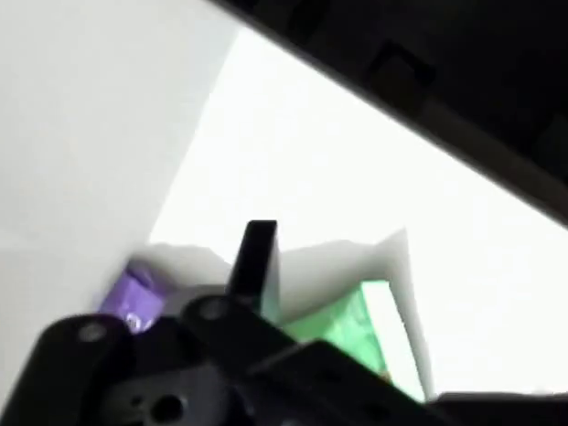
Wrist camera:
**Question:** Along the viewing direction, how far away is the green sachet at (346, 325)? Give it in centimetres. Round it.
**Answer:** 32 cm from the camera.

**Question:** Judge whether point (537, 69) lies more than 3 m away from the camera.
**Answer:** no

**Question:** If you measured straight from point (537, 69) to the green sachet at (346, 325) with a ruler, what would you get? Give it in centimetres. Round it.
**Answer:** About 101 cm apart.

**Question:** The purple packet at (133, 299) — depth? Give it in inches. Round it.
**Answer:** Approximately 12 in.

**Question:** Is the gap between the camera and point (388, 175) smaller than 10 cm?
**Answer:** no

